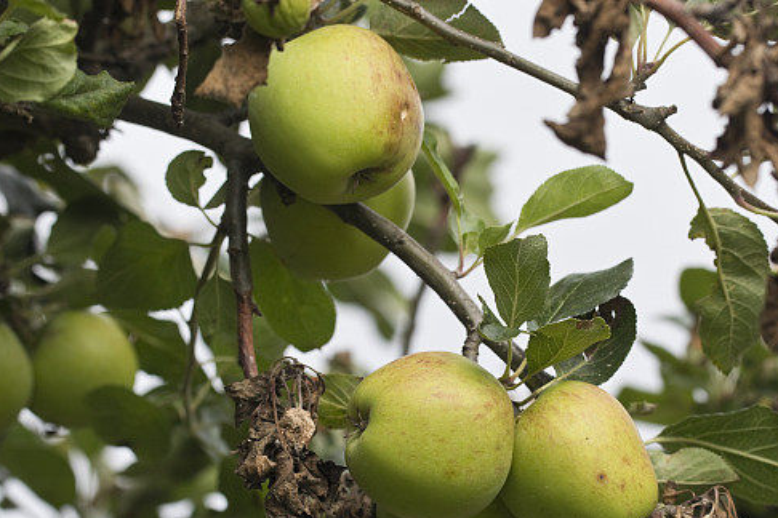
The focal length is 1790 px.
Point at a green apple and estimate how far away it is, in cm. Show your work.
Pixel: (336, 115)
Opposite edges: (330, 26), (343, 203)
Span in the image = √((343 - 330)² + (203 - 26)²) = 177 px
Actual span ≈ 6.7 cm
Depth = focal length × actual span / span in the image = 1790 × 6.7 / 177 = 67.8 cm
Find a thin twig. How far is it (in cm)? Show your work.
Pixel: (240, 264)
Opposite edges: (232, 159), (248, 378)
Span in the image = √((248 - 232)² + (378 - 159)²) = 220 px
Actual span ≈ 8.5 cm
Depth = focal length × actual span / span in the image = 1790 × 8.5 / 220 = 69.2 cm
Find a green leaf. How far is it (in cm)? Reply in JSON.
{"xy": [765, 458], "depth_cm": 71.5}
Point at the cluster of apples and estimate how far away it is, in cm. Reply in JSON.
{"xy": [506, 493], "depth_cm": 66.1}
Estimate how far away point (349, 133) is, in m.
0.662
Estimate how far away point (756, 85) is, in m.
0.556
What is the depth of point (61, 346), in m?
0.935
